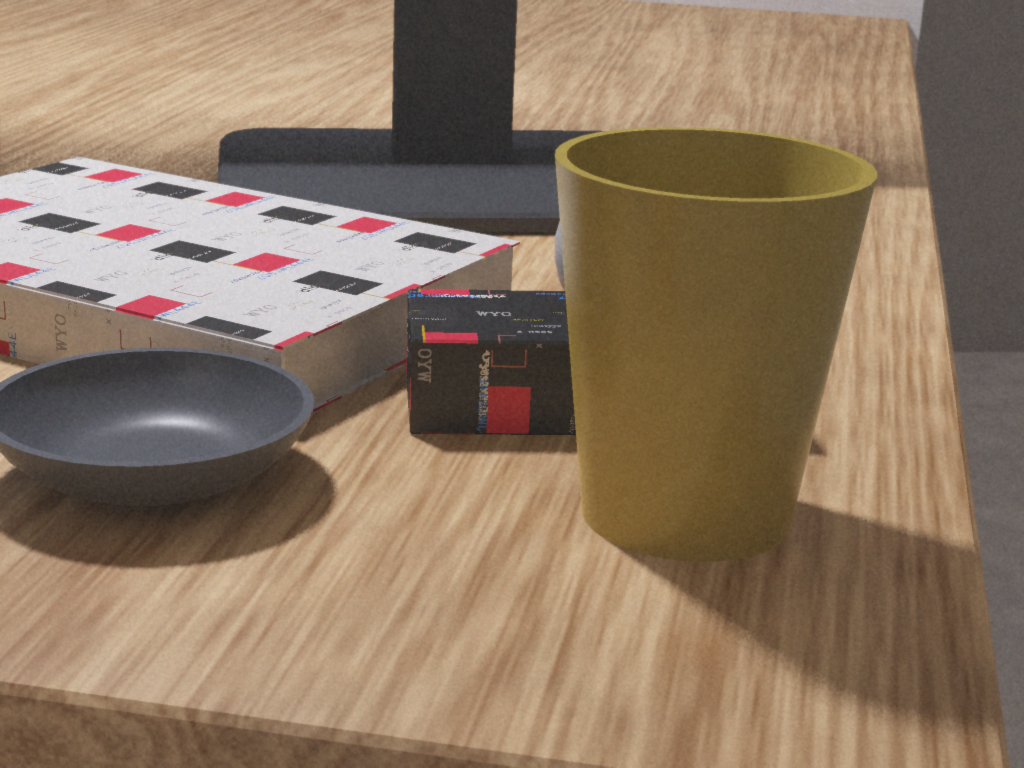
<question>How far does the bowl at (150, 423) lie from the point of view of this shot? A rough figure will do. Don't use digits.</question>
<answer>Twenty inches</answer>
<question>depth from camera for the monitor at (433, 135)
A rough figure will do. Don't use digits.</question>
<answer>Thirty-two inches</answer>
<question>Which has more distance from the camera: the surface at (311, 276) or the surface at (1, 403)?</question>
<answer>The surface at (311, 276)</answer>
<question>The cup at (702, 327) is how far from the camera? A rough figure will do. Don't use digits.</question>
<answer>Seventeen inches</answer>
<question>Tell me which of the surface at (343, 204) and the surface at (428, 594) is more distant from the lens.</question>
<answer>The surface at (343, 204)</answer>
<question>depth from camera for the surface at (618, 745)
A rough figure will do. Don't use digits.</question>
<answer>Fifteen inches</answer>
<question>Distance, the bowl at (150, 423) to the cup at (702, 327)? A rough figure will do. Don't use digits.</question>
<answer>Seven inches</answer>
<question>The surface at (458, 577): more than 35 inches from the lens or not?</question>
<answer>Nope</answer>
